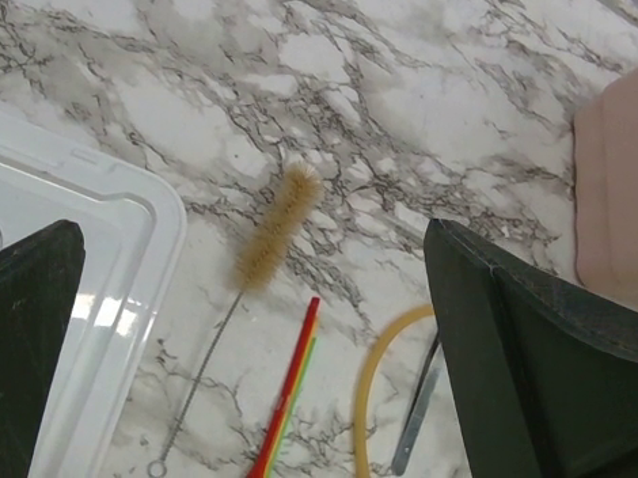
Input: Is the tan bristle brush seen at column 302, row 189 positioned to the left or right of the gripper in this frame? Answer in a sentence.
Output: With the gripper as reference, the tan bristle brush seen at column 302, row 189 sits to the right.
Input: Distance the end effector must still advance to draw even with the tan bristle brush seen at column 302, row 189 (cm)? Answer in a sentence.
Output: To be level with the tan bristle brush seen at column 302, row 189, the gripper must still advance 14.7 centimetres.
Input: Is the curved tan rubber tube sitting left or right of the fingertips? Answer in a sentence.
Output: Relative to the gripper, the curved tan rubber tube is on the right.
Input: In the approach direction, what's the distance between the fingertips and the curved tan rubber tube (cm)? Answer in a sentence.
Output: Projected onto the approach axis, the distance from the fingertips to the curved tan rubber tube comes to 9.9 centimetres.
